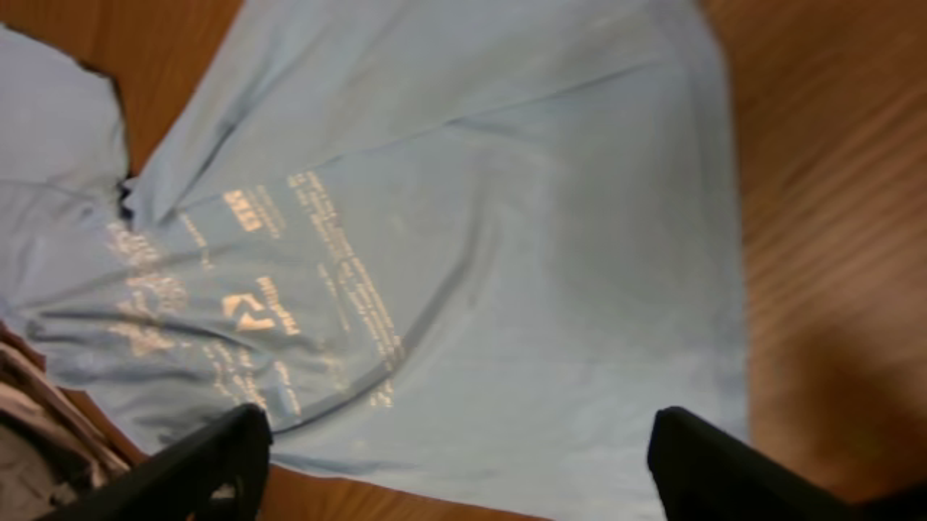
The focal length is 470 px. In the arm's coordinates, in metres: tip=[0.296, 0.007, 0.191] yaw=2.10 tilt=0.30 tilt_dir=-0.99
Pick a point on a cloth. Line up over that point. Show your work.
Cloth: pixel (410, 253)
Where the gripper would land: (565, 177)
Error right in the picture ≈ -0.097 m
Error up in the picture ≈ -0.063 m
Picture right, in the arm's axes = (cos(yaw), sin(yaw)) = (cos(2.10), sin(2.10)) = (-0.505, 0.863)
Picture up, in the arm's axes = (-sin(yaw), cos(yaw)) = (-0.863, -0.505)
Move = error right · picture right + error up · picture up = -0.097 · (-0.505, 0.863) + (-0.063) · (-0.863, -0.505) = (0.103, -0.052) m
Target = tip + move = (0.296, 0.007) + (0.103, -0.052) = (0.399, -0.045) m
Distance to move = √(0.103² + (-0.052)²) = 0.115 m
Lined up already (within 0.02 m)? 0.115 ≥ 0.02, so no
